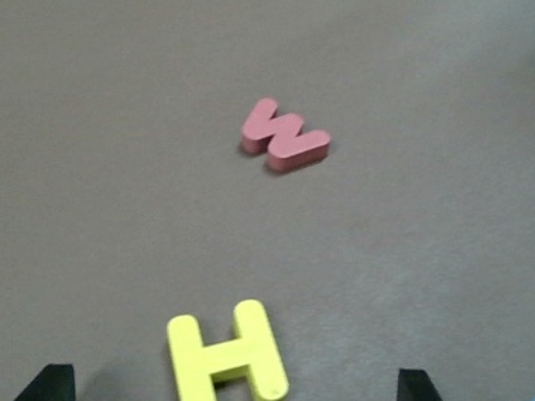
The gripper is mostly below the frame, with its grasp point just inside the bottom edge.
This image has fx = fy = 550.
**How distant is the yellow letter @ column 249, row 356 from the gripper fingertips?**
1.7 centimeters

